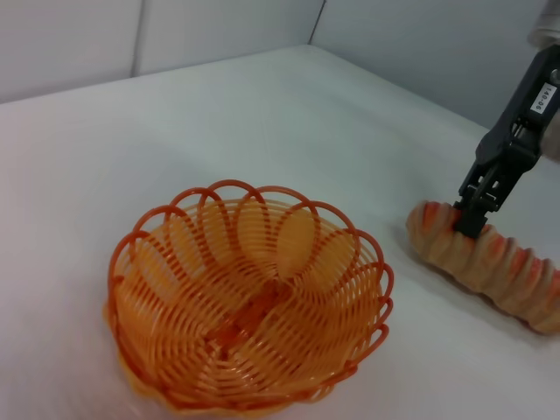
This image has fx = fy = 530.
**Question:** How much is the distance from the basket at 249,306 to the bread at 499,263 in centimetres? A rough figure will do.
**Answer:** 18 cm

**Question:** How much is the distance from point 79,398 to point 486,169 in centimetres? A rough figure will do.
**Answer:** 31 cm

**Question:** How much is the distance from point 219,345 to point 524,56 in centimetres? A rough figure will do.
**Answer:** 65 cm

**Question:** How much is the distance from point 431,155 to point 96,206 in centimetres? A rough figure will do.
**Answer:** 39 cm

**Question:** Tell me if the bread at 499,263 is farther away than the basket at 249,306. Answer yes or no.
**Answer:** yes

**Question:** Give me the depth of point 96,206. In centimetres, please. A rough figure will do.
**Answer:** 35 cm

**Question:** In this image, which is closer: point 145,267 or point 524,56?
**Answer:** point 145,267

